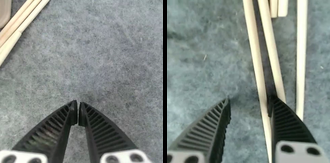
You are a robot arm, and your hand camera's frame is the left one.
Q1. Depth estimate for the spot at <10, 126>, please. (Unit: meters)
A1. 0.149 meters.

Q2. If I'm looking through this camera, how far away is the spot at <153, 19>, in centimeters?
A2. 18.4 centimeters.

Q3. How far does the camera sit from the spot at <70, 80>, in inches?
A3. 6.4 inches.

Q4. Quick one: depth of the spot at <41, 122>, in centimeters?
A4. 10.2 centimeters.

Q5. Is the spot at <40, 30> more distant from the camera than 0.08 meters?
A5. Yes.

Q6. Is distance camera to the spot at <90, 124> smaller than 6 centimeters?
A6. No.

